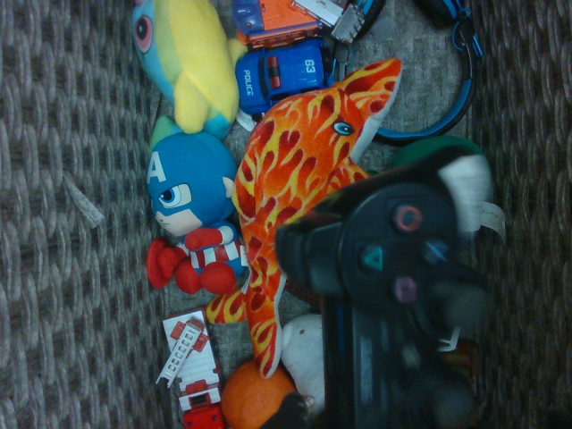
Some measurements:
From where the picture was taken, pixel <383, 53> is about 53.5 cm away.
